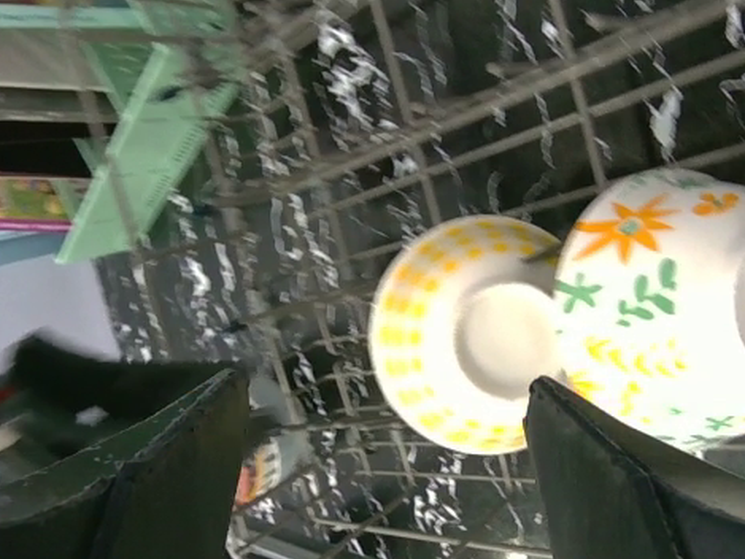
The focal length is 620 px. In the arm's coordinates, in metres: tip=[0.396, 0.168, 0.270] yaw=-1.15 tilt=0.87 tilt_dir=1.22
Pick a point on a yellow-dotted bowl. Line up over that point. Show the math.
Yellow-dotted bowl: at (463, 326)
Going straight down, the gripper lands at: (587, 284)
Error right in the picture ~ -0.053 m
Error up in the picture ~ -0.027 m
Picture right, in the arm's axes = (cos(yaw), sin(yaw)) = (cos(-1.15), sin(-1.15)) = (0.408, -0.913)
Picture up, in the arm's axes = (-sin(yaw), cos(yaw)) = (0.913, 0.408)
Move = error right * picture right + error up * picture up = -0.053 * (0.408, -0.913) + (-0.027) * (0.913, 0.408) = (-0.046, 0.037) m
Goal = tip + move = (0.396, 0.168) + (-0.046, 0.037) = (0.350, 0.205) m
Length of the move = sqrt((-0.046)**2 + 0.037**2) = 0.059 m
Lined up before moving (within 0.02 m)? 0.059 >= 0.02, so no
